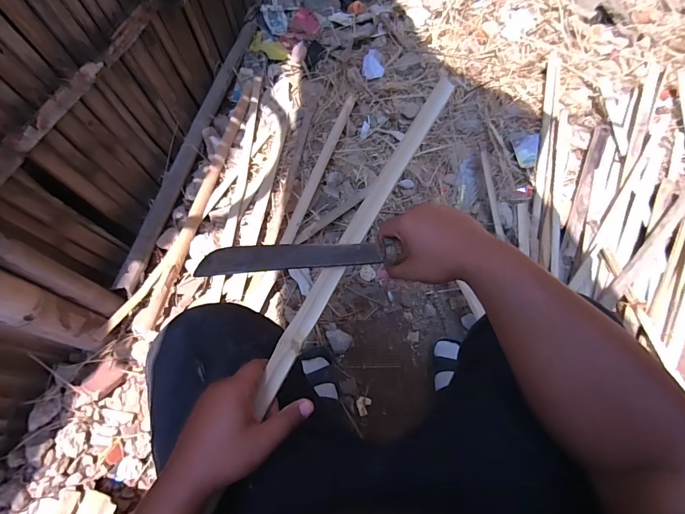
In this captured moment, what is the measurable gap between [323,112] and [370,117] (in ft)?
0.450

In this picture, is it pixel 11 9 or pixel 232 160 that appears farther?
pixel 232 160

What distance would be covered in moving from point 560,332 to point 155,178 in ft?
3.051

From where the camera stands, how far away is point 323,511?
38.7 centimetres

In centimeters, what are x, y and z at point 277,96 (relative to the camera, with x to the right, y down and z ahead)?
(-19.5, -48.2, 115.8)

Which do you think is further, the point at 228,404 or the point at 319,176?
the point at 319,176

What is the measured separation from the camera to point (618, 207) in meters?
0.873

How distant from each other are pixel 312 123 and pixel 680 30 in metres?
1.131

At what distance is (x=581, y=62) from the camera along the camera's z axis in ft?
3.601

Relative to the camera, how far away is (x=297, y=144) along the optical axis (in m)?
1.049

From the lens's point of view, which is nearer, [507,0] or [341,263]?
[341,263]

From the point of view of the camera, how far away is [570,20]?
118.0 centimetres

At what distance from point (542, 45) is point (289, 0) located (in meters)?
0.818

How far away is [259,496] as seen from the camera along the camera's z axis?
394mm

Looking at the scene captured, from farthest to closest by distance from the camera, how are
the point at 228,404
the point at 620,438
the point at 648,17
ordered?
1. the point at 648,17
2. the point at 228,404
3. the point at 620,438

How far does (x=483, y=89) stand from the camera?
110.1 centimetres

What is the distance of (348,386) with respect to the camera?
0.800m

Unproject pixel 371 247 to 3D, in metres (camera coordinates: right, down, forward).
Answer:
(0.034, -0.011, 0.458)

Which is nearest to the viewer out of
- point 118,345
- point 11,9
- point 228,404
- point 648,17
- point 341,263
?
point 228,404

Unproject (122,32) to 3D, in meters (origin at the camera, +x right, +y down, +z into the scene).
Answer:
(-0.447, -0.455, 0.785)

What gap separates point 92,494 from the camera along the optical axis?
665mm

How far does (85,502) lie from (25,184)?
0.549 m

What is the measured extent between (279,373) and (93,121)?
684 millimetres
